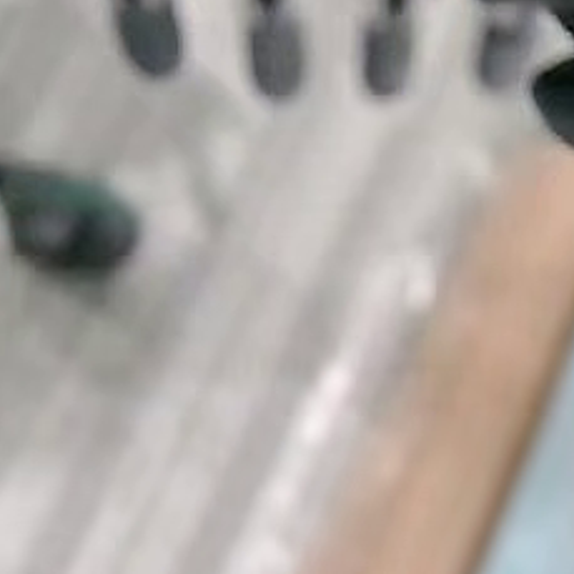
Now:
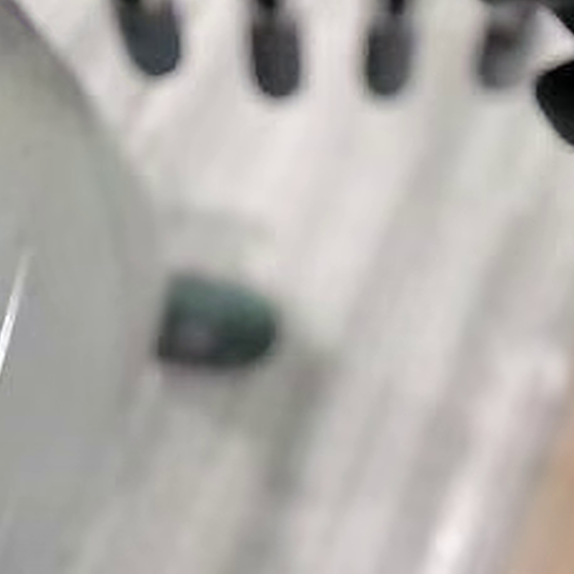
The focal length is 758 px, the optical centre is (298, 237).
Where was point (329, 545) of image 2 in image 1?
[188, 433]
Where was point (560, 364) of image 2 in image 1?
[429, 267]
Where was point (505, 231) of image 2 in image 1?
[385, 133]
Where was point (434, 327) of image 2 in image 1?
[306, 228]
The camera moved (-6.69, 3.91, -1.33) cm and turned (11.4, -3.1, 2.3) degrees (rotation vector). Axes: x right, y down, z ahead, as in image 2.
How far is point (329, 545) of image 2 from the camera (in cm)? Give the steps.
Same point in image 1: (188, 433)
Lens distortion: small
Corrected for the turn = (188, 433) rotated by (-11.4, 3.1, -2.3) degrees = (235, 607)
Disparity in x = 235 - 329 = -94 px
Pixels from centre = 235 - 298 = -63 px
Depth = (focal length * move right - pixels from centre * move ahead) / disparity = (758 * (-6.69) - (-63) * (-1.33)) / (-94) = (-5071.02 - 83.79) / (-94) = -5154.81 / (-94) = 54.8 cm
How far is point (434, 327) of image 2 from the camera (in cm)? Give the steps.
Same point in image 1: (306, 228)
Lens distortion: small
Corrected for the turn = (306, 228) rotated by (-11.4, 3.1, -2.3) degrees = (350, 379)
Disparity in x = 350 - 434 = -84 px
Pixels from centre = 350 - 298 = 52 px
Depth = (focal length * move right - pixels from centre * move ahead) / disparity = (758 * (-6.69) - 52 * (-1.33)) / (-84) = (-5071.02 - (-69.16)) / (-84) = -5001.86 / (-84) = 59.5 cm
